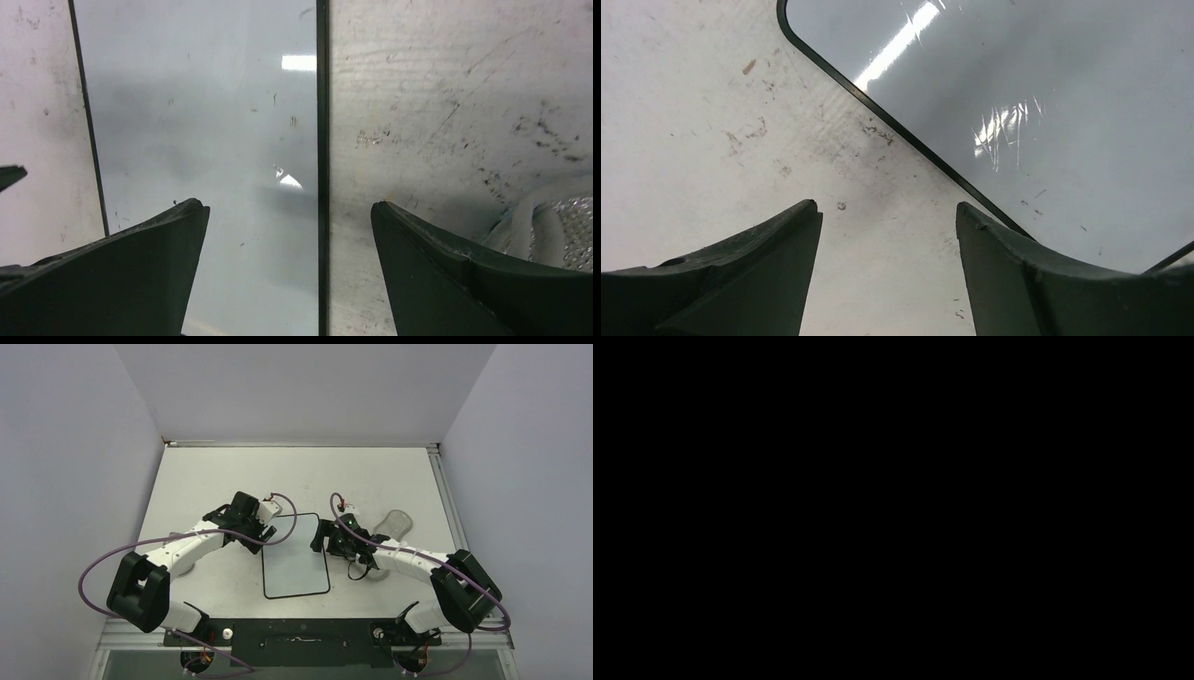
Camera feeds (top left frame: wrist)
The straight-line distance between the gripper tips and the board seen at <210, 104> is 10 cm.
